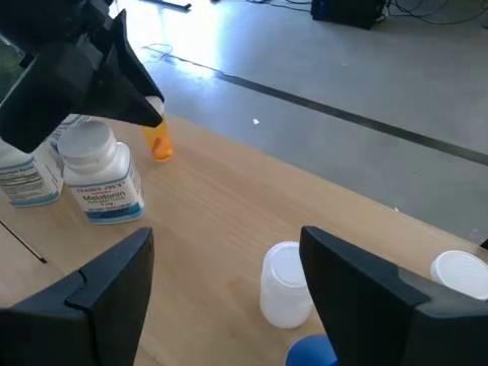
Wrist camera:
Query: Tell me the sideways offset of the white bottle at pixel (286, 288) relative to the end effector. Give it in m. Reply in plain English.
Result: The horizontal offset in the image from the tool tip to the white bottle at pixel (286, 288) is 0.034 m right.
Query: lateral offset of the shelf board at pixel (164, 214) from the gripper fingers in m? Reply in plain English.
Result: With respect to the gripper tips, the lateral displacement of the shelf board at pixel (164, 214) is 0.043 m left.
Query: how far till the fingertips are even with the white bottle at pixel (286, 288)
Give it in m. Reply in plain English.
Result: The approach depth from the fingertips to the white bottle at pixel (286, 288) is about 0.047 m.
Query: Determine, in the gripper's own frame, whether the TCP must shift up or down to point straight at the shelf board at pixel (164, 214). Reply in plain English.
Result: In the tool frame, pointing straight at the shelf board at pixel (164, 214) requires the gripper to move down.
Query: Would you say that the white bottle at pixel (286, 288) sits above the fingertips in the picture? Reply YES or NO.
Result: NO.
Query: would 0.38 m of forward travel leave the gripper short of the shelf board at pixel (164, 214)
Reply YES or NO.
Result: NO
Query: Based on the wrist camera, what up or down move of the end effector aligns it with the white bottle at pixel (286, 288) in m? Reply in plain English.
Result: Aligning the fingers with the white bottle at pixel (286, 288), as seen in the wrist camera, takes a vertical move of 0.056 m down.
